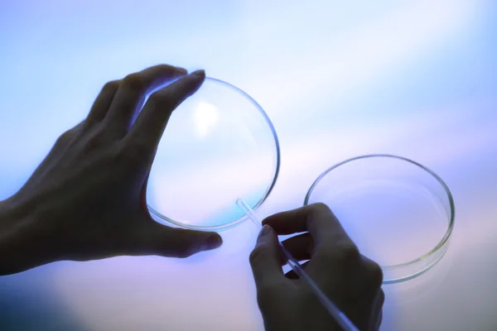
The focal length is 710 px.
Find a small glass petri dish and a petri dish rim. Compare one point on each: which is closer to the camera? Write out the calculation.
Small glass petri dish: at (213, 160), depth ≈ 48.9 cm
Petri dish rim: at (428, 253), depth ≈ 43.4 cm
Depths: 43.4 < 48.9
Answer: petri dish rim
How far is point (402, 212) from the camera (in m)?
0.48
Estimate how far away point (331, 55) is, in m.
0.54
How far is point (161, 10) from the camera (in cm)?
56.7
